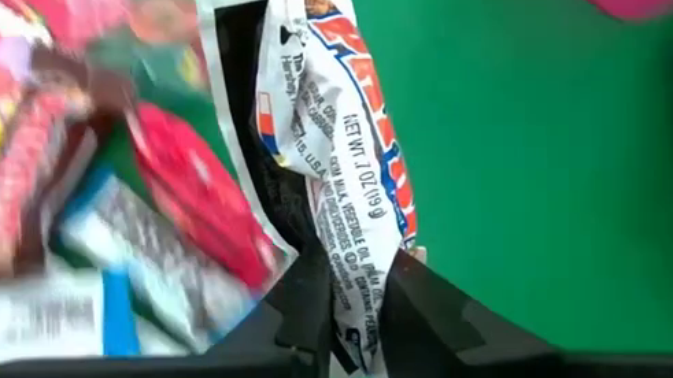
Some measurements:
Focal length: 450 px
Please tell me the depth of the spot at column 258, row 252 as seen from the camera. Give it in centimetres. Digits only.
17

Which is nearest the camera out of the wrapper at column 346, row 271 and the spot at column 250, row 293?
wrapper at column 346, row 271

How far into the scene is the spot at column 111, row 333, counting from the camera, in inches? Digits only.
6

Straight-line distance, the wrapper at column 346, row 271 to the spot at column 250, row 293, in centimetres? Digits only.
9

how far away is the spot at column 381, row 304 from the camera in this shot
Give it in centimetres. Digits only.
9

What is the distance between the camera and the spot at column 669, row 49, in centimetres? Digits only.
27

